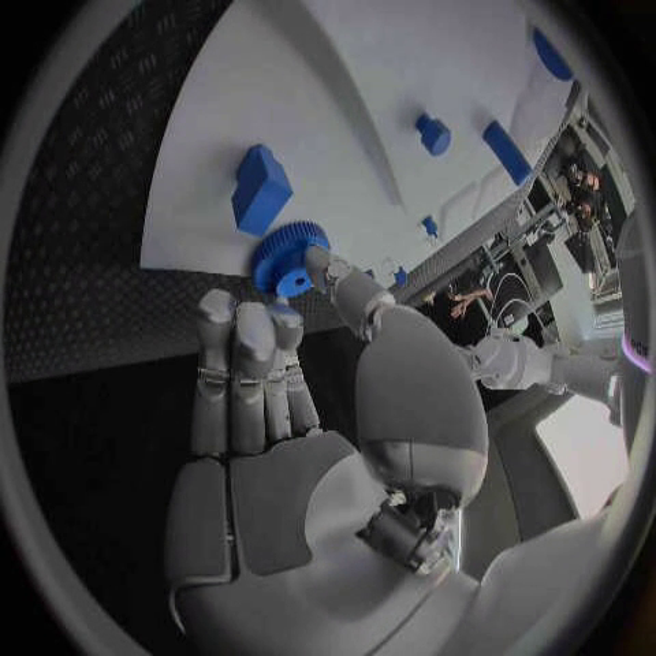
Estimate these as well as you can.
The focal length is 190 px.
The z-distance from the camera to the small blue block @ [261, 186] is 5.1 centimetres.
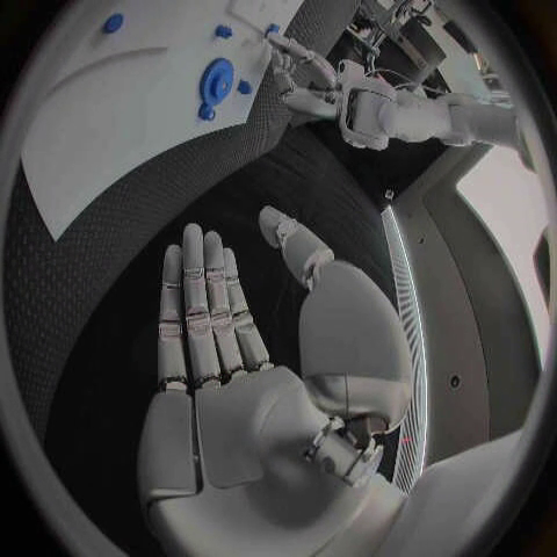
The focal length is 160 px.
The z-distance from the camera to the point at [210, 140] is 24.0 centimetres.
